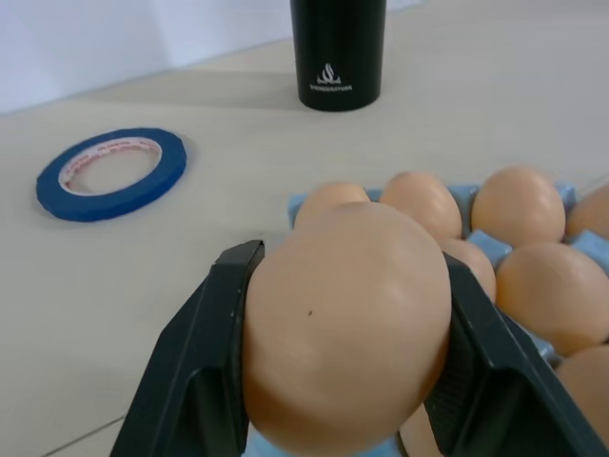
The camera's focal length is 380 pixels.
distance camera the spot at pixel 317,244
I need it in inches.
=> about 2.8 inches
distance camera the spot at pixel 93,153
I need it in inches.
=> about 12.8 inches
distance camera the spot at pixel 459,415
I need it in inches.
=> about 2.5 inches
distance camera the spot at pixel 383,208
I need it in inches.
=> about 3.1 inches
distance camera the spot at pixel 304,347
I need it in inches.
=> about 2.4 inches
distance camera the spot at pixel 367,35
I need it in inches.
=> about 12.1 inches
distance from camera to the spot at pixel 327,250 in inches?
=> about 2.7 inches
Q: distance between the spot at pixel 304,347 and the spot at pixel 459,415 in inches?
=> about 1.1 inches
